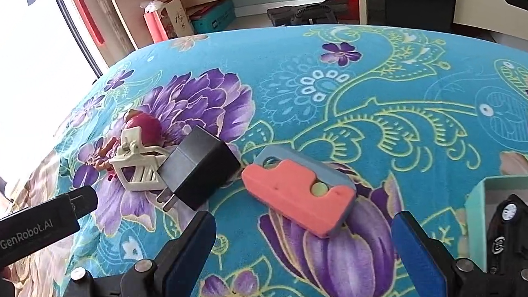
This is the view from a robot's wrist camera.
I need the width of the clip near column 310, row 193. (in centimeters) 3.9
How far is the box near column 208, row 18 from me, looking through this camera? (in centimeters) 128.2
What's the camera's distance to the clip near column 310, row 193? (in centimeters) 14.4
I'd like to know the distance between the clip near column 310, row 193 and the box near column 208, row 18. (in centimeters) 149.8
